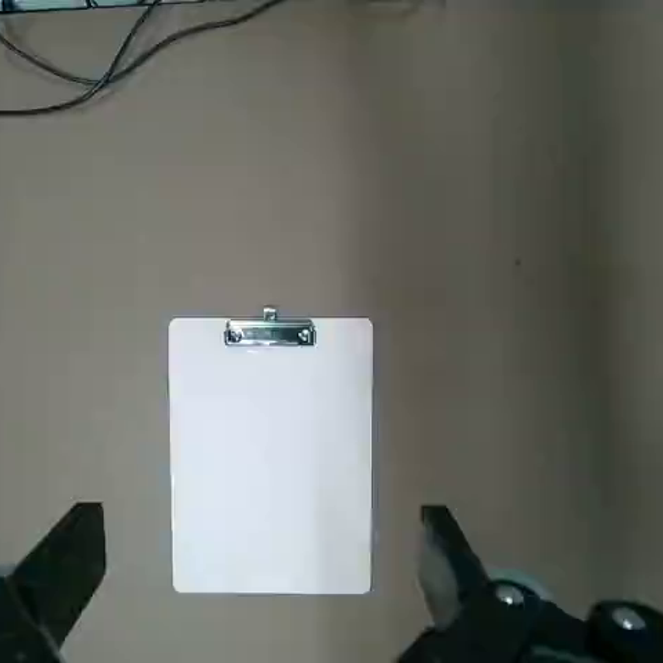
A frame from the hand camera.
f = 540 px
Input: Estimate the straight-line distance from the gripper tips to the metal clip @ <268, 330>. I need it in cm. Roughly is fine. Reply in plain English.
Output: roughly 44 centimetres
